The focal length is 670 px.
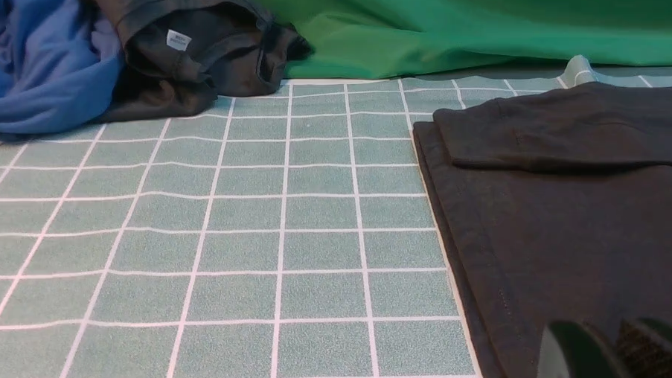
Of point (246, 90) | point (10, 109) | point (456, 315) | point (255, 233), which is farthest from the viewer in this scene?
point (246, 90)

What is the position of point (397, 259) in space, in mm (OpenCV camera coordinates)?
(35, 40, 384)

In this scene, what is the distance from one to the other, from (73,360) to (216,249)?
10.2 centimetres

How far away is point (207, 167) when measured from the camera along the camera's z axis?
476 mm

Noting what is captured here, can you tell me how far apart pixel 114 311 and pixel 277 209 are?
122mm

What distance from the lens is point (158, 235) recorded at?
1.328ft

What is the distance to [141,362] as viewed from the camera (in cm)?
31.9

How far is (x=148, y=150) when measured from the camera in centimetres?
49.5

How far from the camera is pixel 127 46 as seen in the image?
52.0 cm

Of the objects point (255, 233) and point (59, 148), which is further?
point (59, 148)

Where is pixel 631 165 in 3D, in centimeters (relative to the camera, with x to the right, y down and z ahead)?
(20.0, -1.6, 45.4)

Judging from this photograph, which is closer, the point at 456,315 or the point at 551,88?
the point at 456,315

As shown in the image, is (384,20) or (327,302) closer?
(327,302)

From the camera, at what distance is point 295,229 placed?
41.0cm

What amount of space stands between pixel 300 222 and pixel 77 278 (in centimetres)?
13.1

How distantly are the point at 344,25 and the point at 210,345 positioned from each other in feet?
1.259

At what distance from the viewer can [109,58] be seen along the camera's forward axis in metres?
0.515

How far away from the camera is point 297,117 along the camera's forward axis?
543 mm

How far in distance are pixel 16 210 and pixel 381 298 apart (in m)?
0.241

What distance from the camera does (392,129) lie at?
524 millimetres

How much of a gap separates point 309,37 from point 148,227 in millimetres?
293

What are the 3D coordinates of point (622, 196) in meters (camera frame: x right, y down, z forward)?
(0.183, 0.005, 0.428)

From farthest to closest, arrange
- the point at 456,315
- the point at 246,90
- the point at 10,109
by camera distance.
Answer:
1. the point at 246,90
2. the point at 10,109
3. the point at 456,315
